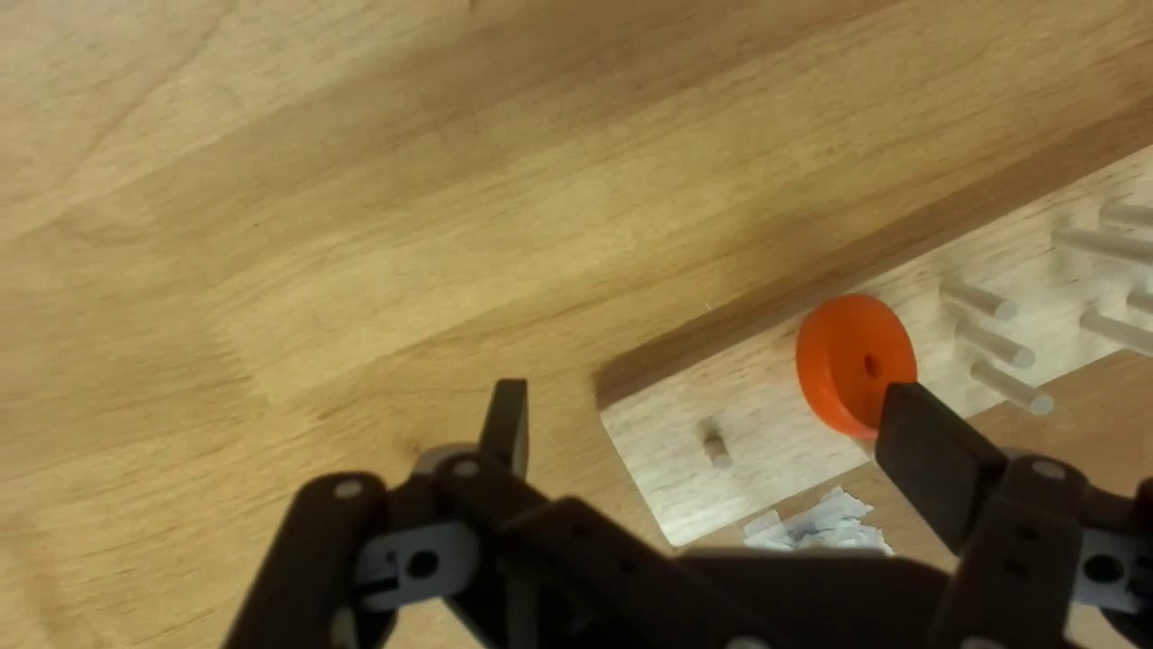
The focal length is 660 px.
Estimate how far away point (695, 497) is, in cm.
21.0
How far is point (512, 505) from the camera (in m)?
0.104
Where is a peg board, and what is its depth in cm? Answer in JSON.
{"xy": [730, 395], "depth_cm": 20.0}
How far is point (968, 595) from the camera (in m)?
0.077
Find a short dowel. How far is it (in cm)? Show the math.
Pixel: (1019, 393)
Edge pixels: (971, 367), (1051, 409)
Apparent size = √((1051 - 971)² + (409 - 367)²) = 90 px
Physical size ≈ 2.6 cm
Distance from the camera = focal length × physical size / apparent size = 660 × 2.6 / 90 = 19.1 cm
